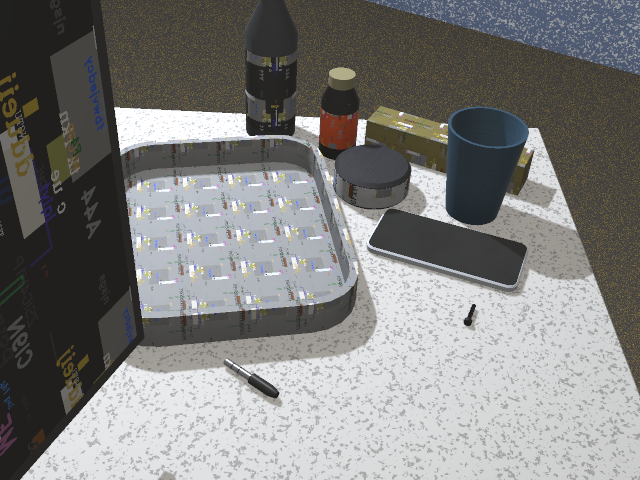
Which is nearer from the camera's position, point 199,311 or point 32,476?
point 32,476

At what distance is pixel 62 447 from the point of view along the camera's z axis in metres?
0.611

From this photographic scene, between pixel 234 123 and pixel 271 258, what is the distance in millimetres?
268

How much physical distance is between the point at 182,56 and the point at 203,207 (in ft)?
7.327

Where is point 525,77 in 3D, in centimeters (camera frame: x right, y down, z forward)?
(76.1, -60.2, 295.1)

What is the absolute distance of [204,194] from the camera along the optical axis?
870 mm

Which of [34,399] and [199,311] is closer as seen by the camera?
[34,399]

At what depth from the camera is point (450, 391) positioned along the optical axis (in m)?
0.672

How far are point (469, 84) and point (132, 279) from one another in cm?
249.4

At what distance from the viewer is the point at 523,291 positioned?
0.775 metres

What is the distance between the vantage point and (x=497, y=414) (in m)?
0.656

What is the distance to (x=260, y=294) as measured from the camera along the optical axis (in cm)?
75.0

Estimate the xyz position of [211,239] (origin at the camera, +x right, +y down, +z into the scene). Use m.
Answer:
(-0.110, -0.001, 0.810)

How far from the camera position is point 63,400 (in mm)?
522

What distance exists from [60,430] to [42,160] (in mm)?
198

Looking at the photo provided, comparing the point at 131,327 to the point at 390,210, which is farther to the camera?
the point at 390,210

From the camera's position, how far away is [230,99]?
2.721m
